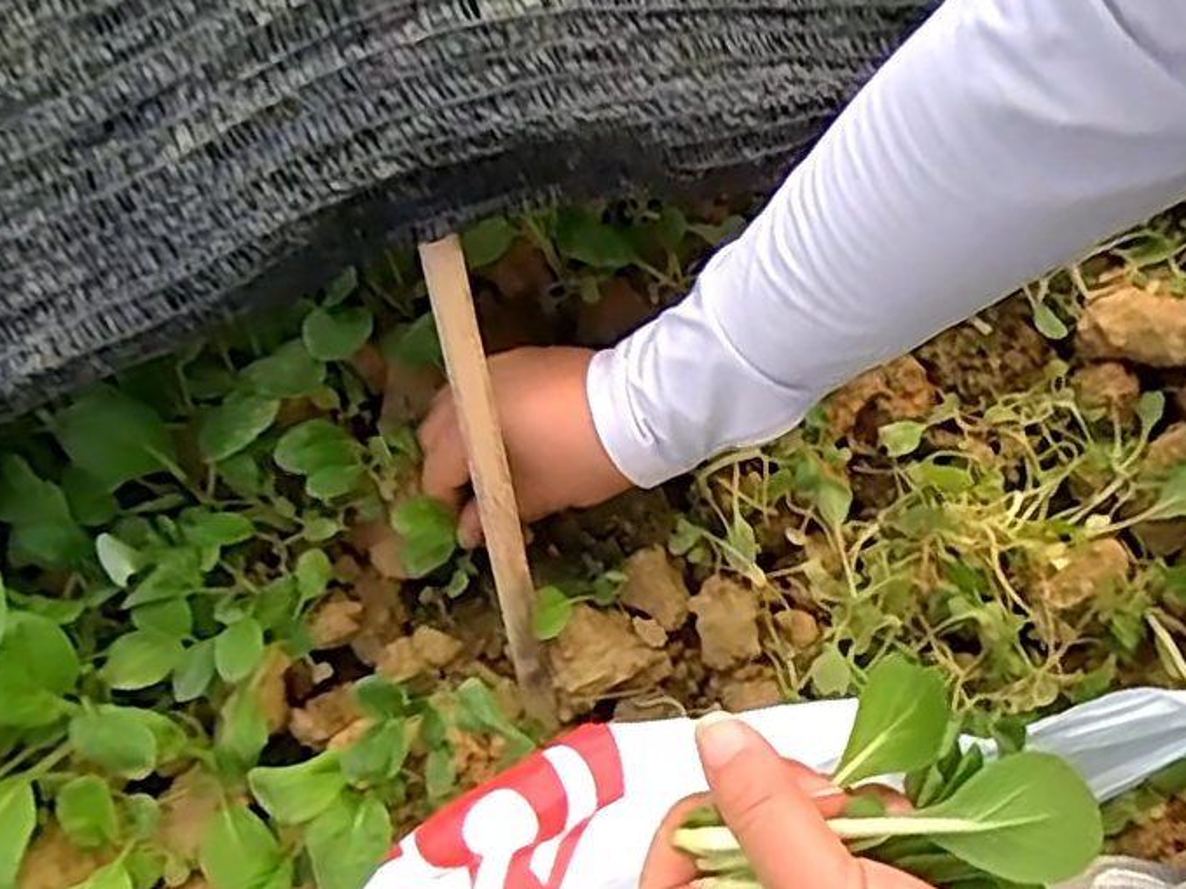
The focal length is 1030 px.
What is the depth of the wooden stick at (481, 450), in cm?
39.2
